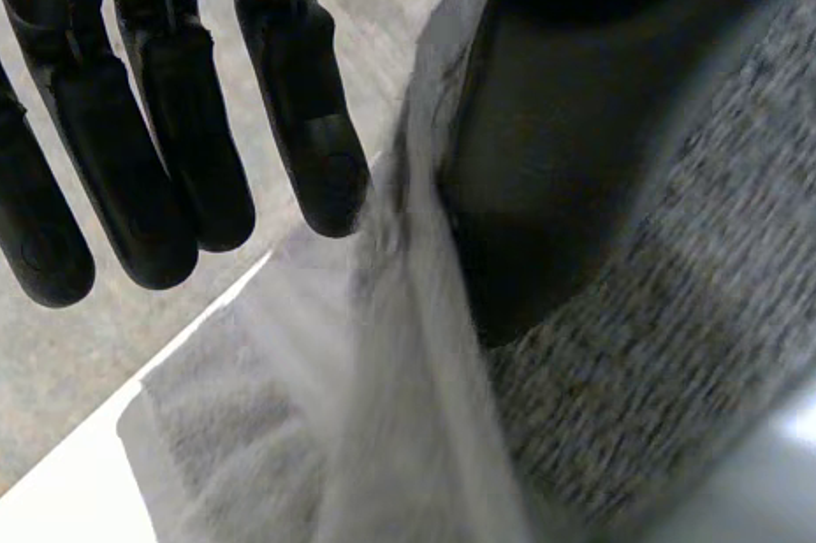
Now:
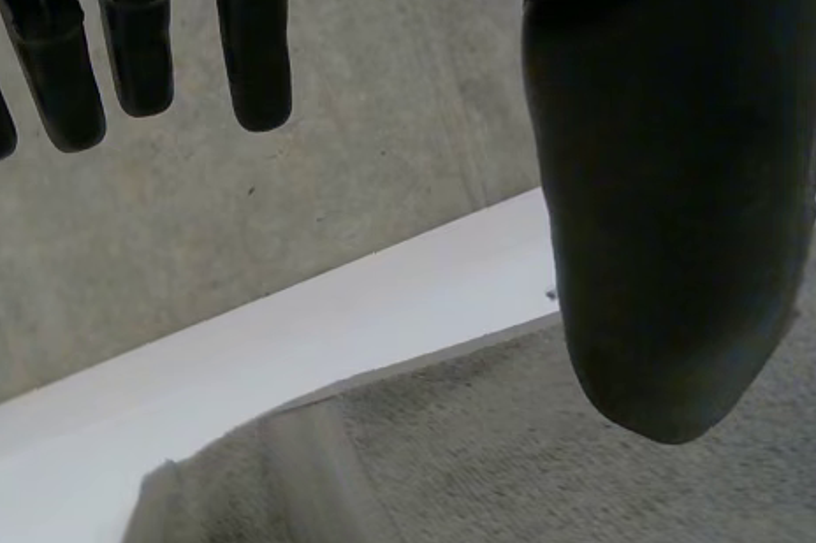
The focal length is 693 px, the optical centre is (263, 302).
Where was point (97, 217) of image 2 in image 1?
[10, 273]
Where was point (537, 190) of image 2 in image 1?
hidden
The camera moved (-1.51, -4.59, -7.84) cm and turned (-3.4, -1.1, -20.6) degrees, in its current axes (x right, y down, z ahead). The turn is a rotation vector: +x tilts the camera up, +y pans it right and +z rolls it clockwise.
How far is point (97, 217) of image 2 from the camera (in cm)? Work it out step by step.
Match in image 1: (10, 273)
Lens distortion: small
With the camera's turn undone = (10, 273) rotated by (3.4, 1.1, 20.6) degrees = (56, 148)
Parallax in y = 148 - 217 = -69 px
Pixels from centre = 148 - 302 = -154 px
Depth = (focal length · move down - pixels from centre · move ahead) / parallax = (693 · (-4.59) - (-154) · (-7.84)) / (-69) = (-3180.87 - 1207.36) / (-69) = -4388.23 / (-69) = 63.6 cm
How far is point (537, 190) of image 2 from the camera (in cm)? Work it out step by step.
Match in image 1: hidden, so can't triangulate
Depth by eye ≈ 66.8 cm
